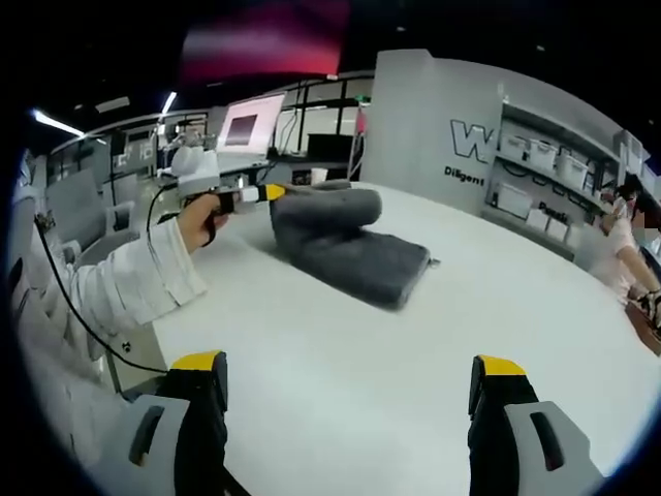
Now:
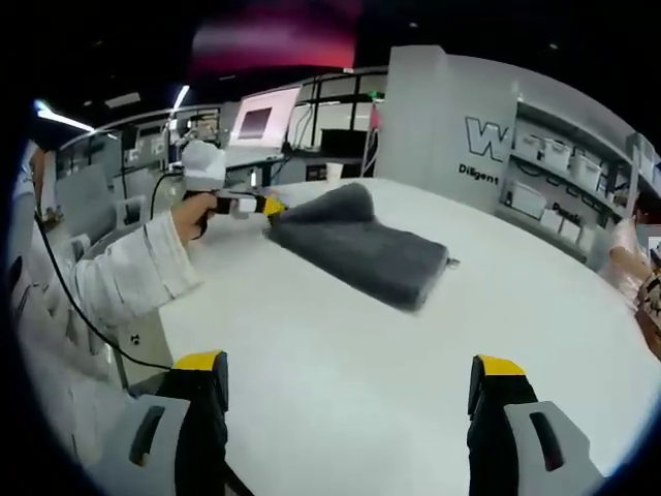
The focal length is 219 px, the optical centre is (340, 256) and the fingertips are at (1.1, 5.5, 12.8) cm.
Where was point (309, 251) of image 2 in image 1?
[297, 256]
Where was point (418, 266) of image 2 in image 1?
[400, 267]
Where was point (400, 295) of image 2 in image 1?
[384, 296]
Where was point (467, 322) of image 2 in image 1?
[450, 321]
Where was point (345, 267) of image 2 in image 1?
[331, 270]
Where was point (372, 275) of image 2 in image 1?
[356, 277]
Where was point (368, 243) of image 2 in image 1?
[352, 246]
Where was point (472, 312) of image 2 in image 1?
[455, 311]
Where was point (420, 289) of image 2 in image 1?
[402, 290]
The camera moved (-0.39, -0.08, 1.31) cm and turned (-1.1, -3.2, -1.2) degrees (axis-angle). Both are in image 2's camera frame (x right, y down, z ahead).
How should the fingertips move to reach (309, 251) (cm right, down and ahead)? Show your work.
Match in image 1: (297, 256)
Lens distortion: small
Corrected for the turn = (297, 256) rotated by (1.1, 3.2, 1.2) degrees = (310, 251)
Parallax in x = 310 - 309 = 1 px, too small to triangulate
Estimated depth ~ 35.0 cm
Right of the camera = (x - centre x) * depth / focal length = (309 - 340) * 35.0 / 219 = -5.0 cm
Down from the camera = (y - centre y) * depth / focal length = (251 - 256) * 35.0 / 219 = -0.8 cm
Offset = (right, down, depth) - fingertips = (-5.0, -0.8, 35.0) - (1.1, 5.5, 12.8) = (-6.1, -6.3, 22.2) cm
Between the fingers? no
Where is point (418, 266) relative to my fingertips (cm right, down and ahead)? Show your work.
Match in image 1: (400, 267)
Lens distortion: small
Corrected for the turn = (400, 267) rotated by (1.1, 3.2, 1.2) degrees = (413, 264)
Parallax in x = 413 - 418 = -5 px, too small to triangulate
Estimated depth ~ 31.4 cm
Right of the camera ~ 11.7 cm
Down from the camera ~ 1.5 cm
Offset = (right, down, depth) - fingertips = (11.7, 1.5, 31.4) - (1.1, 5.5, 12.8) = (10.6, -4.0, 18.6) cm
Between the fingers? no
